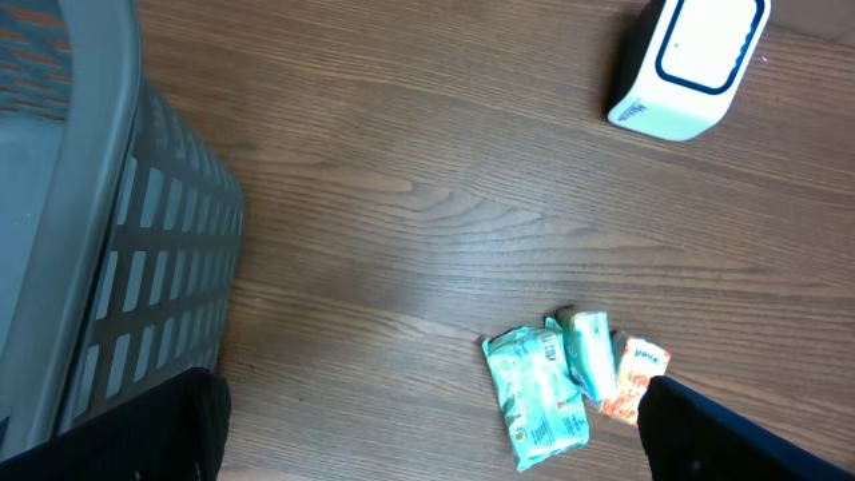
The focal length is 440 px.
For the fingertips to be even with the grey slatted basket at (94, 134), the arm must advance 0.063 m.
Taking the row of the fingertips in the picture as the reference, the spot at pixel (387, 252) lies above it.
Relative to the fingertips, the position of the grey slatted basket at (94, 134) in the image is higher.
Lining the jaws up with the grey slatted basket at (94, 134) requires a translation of 0.103 m left and 0.044 m up.
